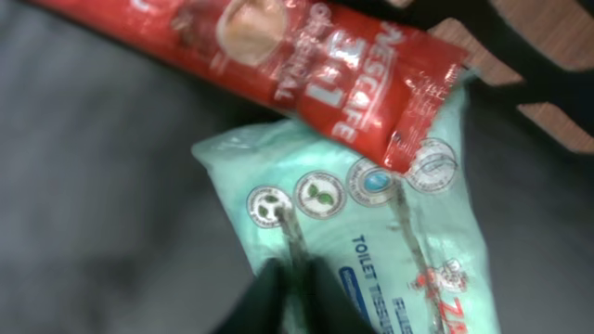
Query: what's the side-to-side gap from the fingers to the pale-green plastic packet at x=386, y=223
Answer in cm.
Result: 2.5 centimeters right.
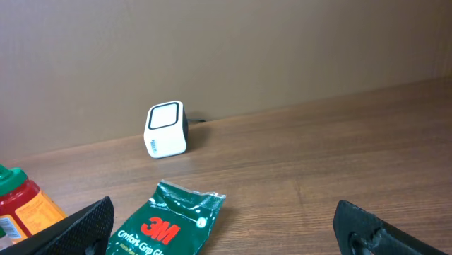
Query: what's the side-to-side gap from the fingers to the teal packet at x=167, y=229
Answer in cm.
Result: 7.8 centimeters left.
